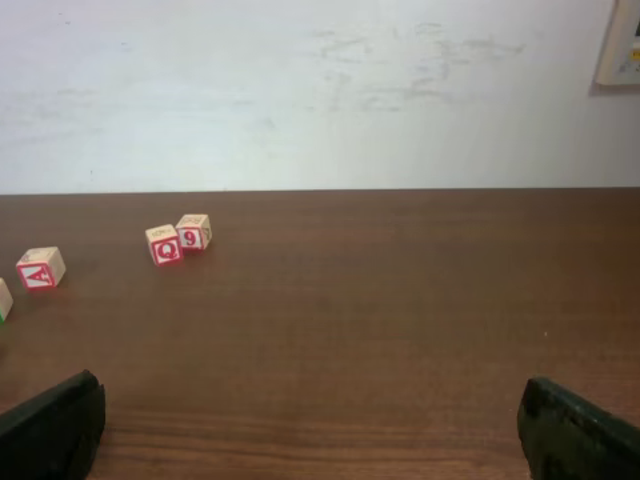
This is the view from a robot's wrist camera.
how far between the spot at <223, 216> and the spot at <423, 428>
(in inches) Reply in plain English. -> distance from the spot at <223, 216> to the spot at <423, 428> is roughly 14.5 inches
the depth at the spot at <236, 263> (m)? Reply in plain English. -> The estimated depth of the spot at <236, 263> from the camera is 0.461 metres.
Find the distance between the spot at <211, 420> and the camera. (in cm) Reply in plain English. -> In camera coordinates, the spot at <211, 420> has a depth of 29.0 centimetres.
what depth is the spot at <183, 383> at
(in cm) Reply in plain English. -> The z-distance from the camera to the spot at <183, 383> is 31.8 centimetres.
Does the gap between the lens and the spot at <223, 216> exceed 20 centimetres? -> yes
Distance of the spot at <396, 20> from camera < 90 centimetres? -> yes
